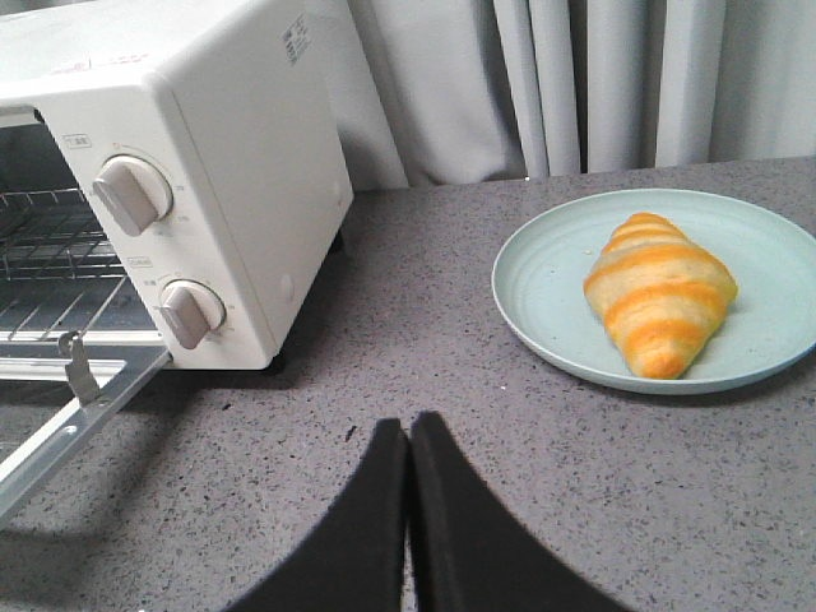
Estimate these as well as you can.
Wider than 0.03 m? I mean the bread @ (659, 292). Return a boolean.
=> True
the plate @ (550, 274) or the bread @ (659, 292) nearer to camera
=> The bread
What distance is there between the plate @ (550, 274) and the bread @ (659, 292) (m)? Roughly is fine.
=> 0.11 m
